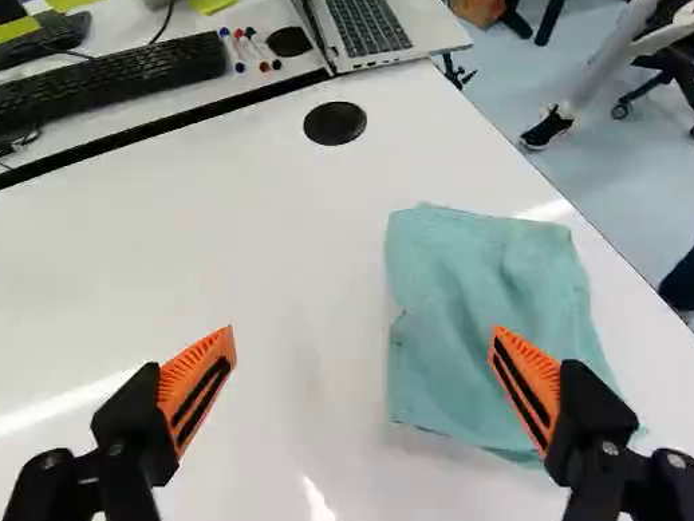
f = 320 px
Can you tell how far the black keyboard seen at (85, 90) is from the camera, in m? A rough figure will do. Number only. 0.47
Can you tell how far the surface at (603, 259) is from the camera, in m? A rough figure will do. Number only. 0.32
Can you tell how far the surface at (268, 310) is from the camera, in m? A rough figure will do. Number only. 0.32
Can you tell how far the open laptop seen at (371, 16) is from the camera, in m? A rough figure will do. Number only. 0.54
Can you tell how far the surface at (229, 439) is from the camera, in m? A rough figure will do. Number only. 0.26
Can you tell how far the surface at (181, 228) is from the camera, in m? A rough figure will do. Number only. 0.38
